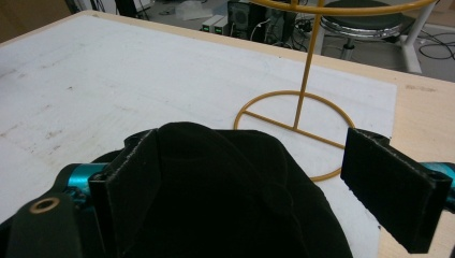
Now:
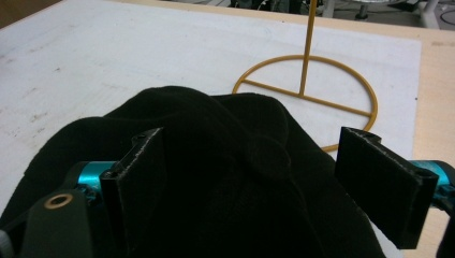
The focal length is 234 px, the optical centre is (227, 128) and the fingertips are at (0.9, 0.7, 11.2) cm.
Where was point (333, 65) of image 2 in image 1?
[323, 102]
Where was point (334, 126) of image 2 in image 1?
[322, 158]
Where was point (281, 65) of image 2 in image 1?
[278, 99]
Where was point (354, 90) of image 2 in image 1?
[340, 127]
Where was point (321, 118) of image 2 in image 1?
[311, 151]
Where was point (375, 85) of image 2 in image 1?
[357, 123]
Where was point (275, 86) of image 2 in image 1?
[272, 119]
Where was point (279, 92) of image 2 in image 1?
[275, 125]
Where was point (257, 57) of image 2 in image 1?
[256, 90]
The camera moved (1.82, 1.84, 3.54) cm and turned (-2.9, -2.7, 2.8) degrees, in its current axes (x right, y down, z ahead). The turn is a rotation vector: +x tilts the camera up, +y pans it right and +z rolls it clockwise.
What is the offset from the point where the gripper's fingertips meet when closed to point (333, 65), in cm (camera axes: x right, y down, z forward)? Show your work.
Match in image 1: (323, 102)
Lens distortion: small
Corrected for the turn = (323, 102) rotated by (2.9, 2.7, -2.8) degrees = (335, 84)
Parallax in y = 84 − 65 = 19 px
Pixels from centre = 84 − 128 = -44 px
Depth = (focal length × move down − pixels from centre × move ahead) / parallax = (234 × 1.84 − (-44) × 3.54) / 19 = (430.56 − (-155.76)) / 19 = 586.32 / 19 = 30.9 cm
Right of the camera = (x − centre x) × depth / focal length = (333 − 227) × 30.9 / 234 = 14.0 cm
Down from the camera = (y − centre y) × depth / focal length = (65 − 128) × 30.9 / 234 = -8.3 cm
Offset = (right, down, depth) − fingertips = (14.0, -8.3, 30.9) − (0.9, 0.7, 11.2) = (13.1, -9.0, 19.7) cm
Between the fingers? no
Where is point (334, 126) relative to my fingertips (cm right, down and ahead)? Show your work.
Match in image 1: (322, 158)
Lens distortion: small
Corrected for the turn = (322, 158) rotated by (2.9, 2.7, -2.8) degrees = (336, 142)
Parallax in y = 142 − 126 = 16 px
Pixels from centre = 142 − 128 = 14 px
Depth = (focal length × move down − pixels from centre × move ahead) / parallax = (234 × 1.84 − 14 × 3.54) / 16 = (430.56 − 49.56) / 16 = 381 / 16 = 23.8 cm
Right of the camera = (x − centre x) × depth / focal length = (334 − 227) × 23.8 / 234 = 10.9 cm
Down from the camera = (y − centre y) × depth / focal length = (126 − 128) × 23.8 / 234 = -0.2 cm
Offset = (right, down, depth) − fingertips = (10.9, -0.2, 23.8) − (0.9, 0.7, 11.2) = (10.0, -0.9, 12.6) cm
Between the fingers? no
